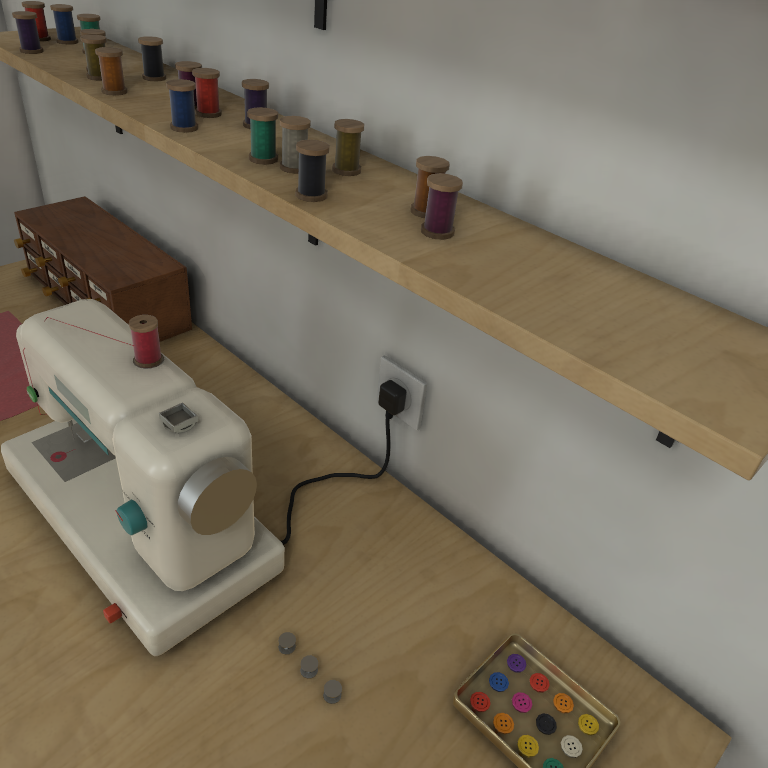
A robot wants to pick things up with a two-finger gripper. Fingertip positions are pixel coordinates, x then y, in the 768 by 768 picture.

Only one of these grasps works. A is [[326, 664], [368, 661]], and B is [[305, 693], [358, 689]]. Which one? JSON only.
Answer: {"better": "B", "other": "misses"}

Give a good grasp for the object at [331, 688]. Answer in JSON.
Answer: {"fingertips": [[314, 692], [350, 695]]}

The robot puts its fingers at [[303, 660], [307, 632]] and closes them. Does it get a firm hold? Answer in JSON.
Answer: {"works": false, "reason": "misses"}

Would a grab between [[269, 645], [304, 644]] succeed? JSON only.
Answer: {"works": true}

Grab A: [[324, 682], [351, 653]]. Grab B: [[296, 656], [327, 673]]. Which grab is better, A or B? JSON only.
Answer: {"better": "B", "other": "misses"}

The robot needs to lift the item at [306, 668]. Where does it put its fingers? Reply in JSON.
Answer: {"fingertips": [[291, 668], [325, 668]]}

